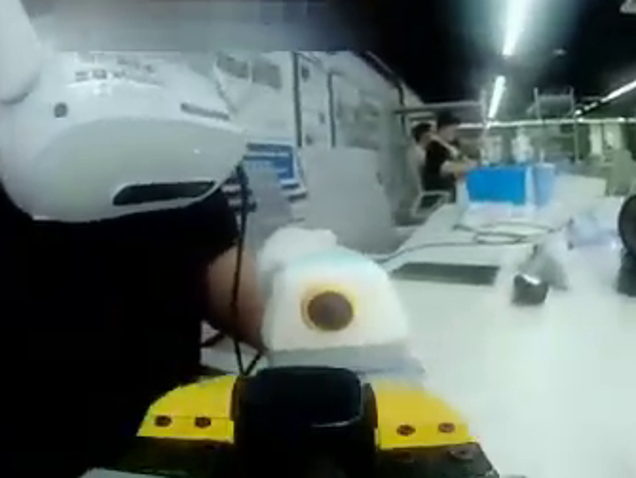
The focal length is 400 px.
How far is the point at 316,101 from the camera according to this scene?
334.6 cm

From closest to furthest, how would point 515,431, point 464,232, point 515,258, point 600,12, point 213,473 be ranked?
point 213,473, point 515,431, point 515,258, point 464,232, point 600,12

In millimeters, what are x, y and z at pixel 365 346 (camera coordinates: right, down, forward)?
(25, 58, 211)

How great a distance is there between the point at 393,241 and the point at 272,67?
183.3 cm

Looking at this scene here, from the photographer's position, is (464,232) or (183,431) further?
(464,232)

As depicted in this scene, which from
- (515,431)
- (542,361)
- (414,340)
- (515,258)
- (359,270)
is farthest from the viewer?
(515,258)

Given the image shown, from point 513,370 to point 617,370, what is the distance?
0.330ft

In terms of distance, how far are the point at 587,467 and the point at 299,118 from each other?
311.4cm

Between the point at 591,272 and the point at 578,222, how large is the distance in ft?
0.587

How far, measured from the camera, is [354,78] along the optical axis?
407.5cm

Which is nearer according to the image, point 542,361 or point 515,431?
point 515,431

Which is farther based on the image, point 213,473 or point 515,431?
point 515,431

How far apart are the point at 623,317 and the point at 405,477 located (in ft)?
1.471

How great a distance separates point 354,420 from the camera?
3.43 inches

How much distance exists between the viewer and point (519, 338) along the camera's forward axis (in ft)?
1.235

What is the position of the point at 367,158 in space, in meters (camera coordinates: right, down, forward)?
(0.203, -0.328, 1.618)

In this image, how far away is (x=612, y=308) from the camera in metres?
0.394

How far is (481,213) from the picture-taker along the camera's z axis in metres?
1.157

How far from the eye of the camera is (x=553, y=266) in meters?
0.494

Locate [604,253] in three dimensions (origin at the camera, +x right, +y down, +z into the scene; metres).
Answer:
(0.536, 0.043, 0.619)

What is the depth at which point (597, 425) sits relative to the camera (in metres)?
0.212

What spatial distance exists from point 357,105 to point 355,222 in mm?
3078

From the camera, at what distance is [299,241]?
0.815 ft
